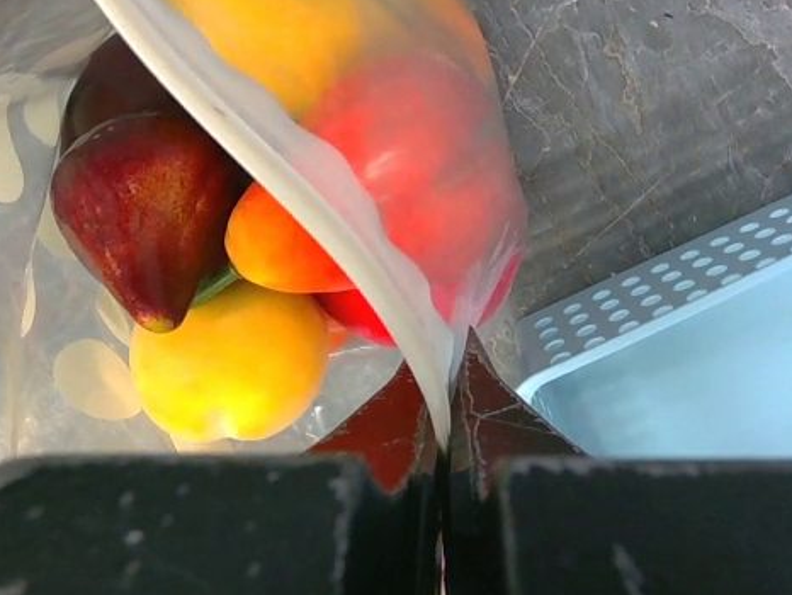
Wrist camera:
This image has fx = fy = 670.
teleop here, will the food at <238, 373> fit between the pads at 10 cm open?
Answer: yes
So how far away from us is the food at <238, 373> in this picture, in centimetres? Reply in plain English.
Answer: I'd say 19.0 cm.
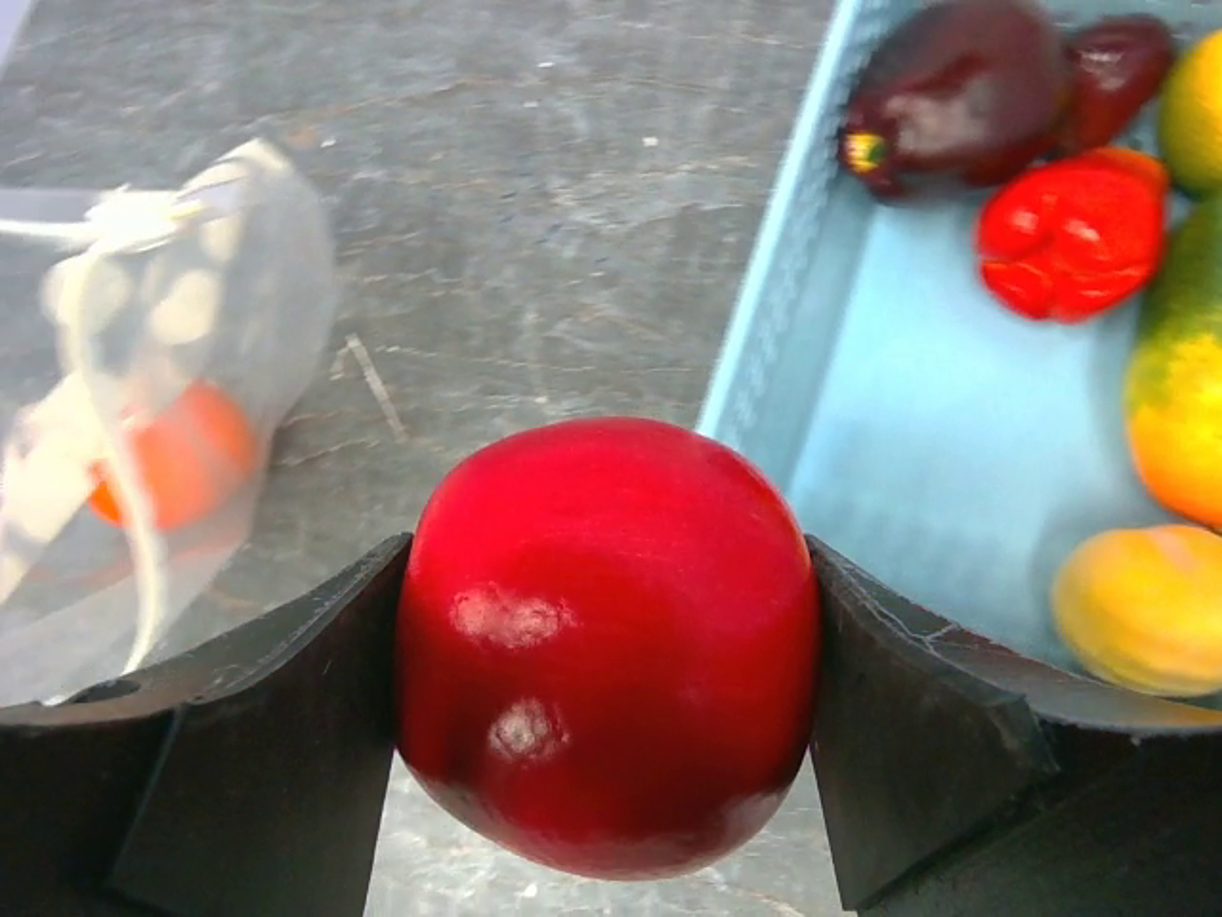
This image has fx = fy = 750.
teleop here, will the round red toy fruit at <608, 639> fit between the pads at 3 cm open?
Answer: no
So how far away from us is the red pepper at <1072, 234> in this picture, in centimetres? Reply in plain English.
Answer: I'd say 26.9 cm.
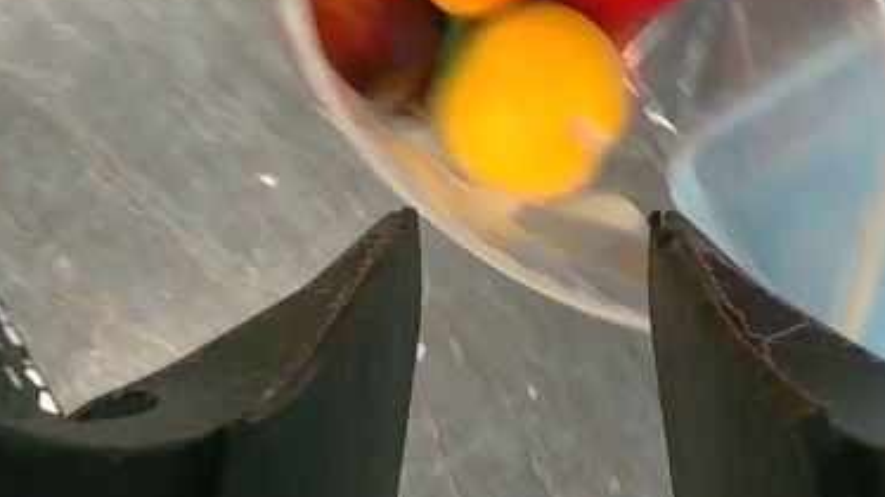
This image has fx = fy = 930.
So how far away from us is the food at <531, 98> in this picture, in centimetres? Reply in plain English.
Answer: I'd say 26.2 cm.
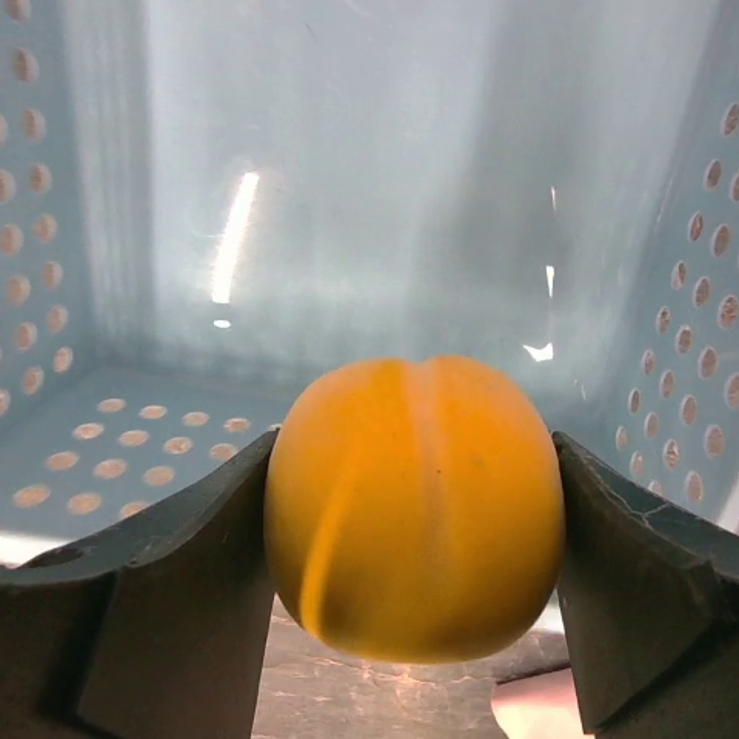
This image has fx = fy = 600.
So how far away from us is the light blue basket in this picture, in centimetres? Reply in plain English.
Answer: I'd say 19.3 cm.
